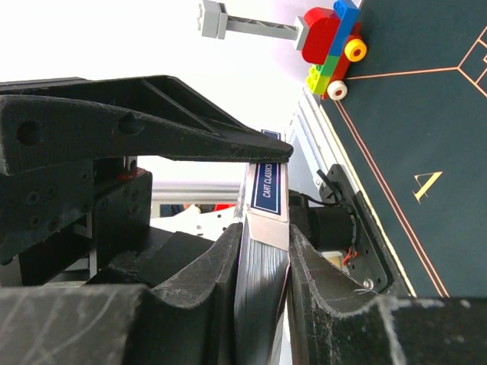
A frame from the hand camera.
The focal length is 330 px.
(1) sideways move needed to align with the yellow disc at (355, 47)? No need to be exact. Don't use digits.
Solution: Right: one hundred nineteen millimetres.
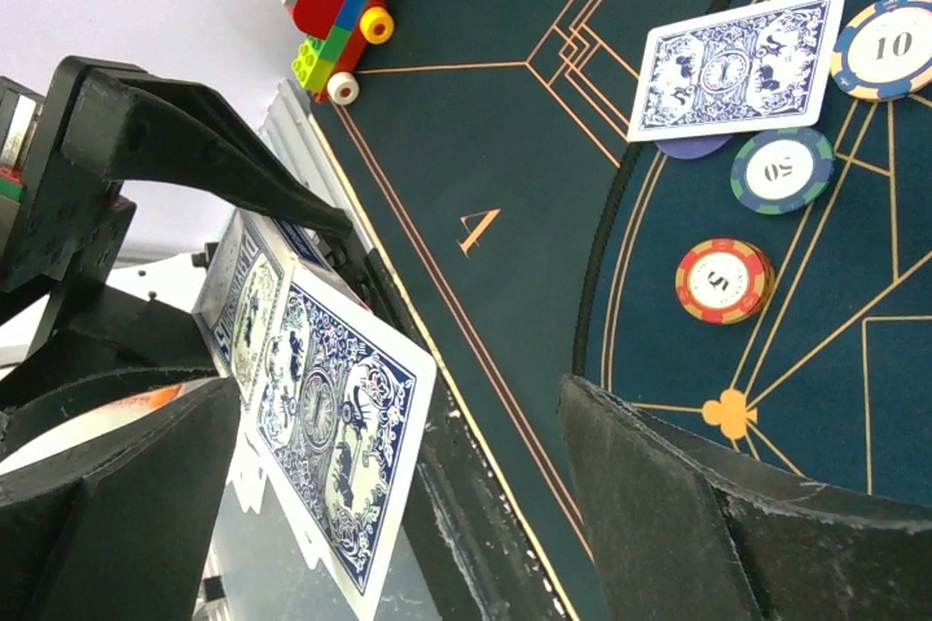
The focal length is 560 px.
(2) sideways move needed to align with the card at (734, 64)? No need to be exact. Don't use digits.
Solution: Right: one hundred sixty-five millimetres.
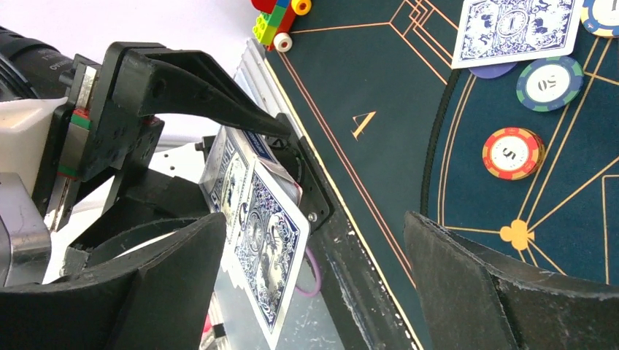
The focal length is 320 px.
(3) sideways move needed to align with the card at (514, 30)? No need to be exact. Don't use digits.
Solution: Right: one hundred fifty-nine millimetres.
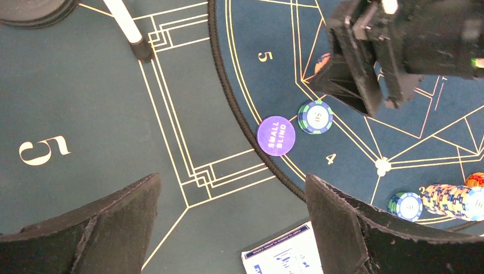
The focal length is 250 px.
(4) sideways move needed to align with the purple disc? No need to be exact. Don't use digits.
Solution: Right: forty-five millimetres.
